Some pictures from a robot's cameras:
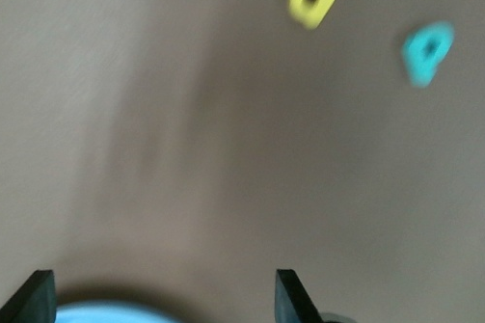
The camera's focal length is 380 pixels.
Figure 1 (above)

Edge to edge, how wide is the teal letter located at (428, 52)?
2.7 cm
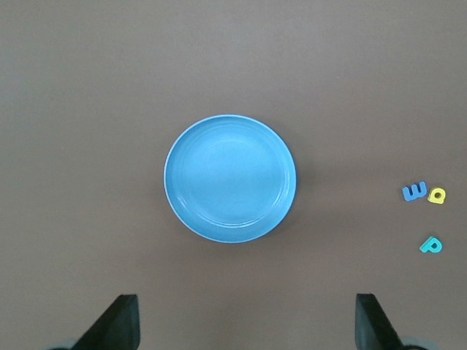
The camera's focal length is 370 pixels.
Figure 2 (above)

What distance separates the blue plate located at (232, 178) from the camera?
57.1 cm
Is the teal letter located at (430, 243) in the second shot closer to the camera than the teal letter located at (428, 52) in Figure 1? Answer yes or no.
no
